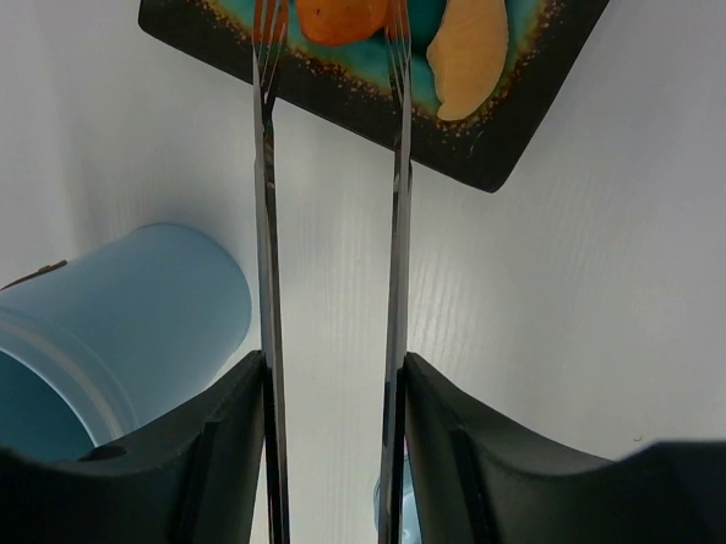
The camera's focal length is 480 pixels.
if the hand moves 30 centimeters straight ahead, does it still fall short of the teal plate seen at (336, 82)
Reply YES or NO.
NO
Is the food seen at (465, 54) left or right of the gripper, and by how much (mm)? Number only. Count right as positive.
61
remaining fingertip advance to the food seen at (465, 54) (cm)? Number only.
14.6
